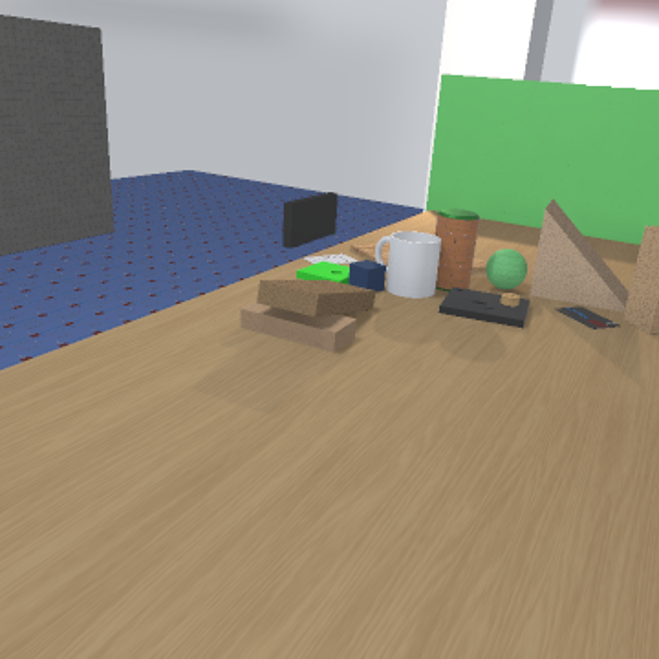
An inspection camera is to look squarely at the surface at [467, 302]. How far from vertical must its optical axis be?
approx. 2 deg
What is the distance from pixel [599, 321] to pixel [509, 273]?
approx. 15.7 cm
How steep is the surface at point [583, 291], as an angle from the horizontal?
approx. 90 deg
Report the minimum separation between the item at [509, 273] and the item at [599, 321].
approx. 7.9 cm
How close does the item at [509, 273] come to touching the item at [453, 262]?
approx. 2.6 cm
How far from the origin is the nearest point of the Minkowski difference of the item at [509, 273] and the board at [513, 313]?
approx. 4.5 cm
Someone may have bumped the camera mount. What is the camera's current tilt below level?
approx. 22 deg
